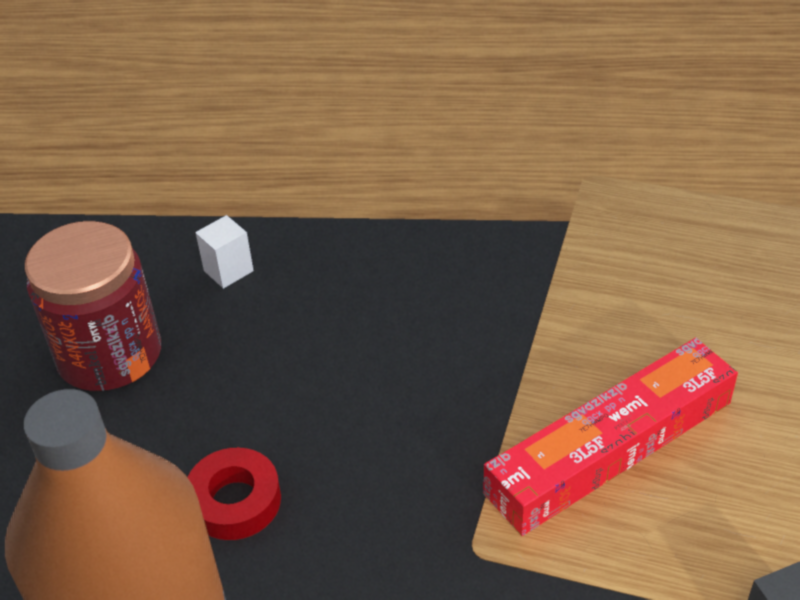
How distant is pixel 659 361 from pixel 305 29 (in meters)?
2.036

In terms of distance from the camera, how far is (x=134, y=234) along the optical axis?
1029mm

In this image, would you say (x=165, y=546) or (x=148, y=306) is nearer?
(x=165, y=546)

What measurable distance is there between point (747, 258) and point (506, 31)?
1813mm

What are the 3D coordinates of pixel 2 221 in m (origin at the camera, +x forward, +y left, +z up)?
(1.048, 0.351, 0.069)

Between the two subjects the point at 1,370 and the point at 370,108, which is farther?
the point at 370,108

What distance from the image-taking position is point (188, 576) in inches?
21.01

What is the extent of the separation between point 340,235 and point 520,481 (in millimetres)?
319

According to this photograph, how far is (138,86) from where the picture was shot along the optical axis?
260.1cm

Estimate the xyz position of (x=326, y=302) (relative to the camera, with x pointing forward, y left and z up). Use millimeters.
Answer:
(961, 60, -2)

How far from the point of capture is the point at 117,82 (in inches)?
102.94

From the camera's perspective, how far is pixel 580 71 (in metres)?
2.575

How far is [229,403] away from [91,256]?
0.488 feet

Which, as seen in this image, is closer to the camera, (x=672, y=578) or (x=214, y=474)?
(x=672, y=578)

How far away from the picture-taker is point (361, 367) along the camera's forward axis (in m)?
0.911

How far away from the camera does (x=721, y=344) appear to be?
912mm

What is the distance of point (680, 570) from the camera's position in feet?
2.542

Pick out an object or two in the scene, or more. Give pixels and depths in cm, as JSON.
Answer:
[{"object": "box", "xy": [607, 435], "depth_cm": 80.9}]
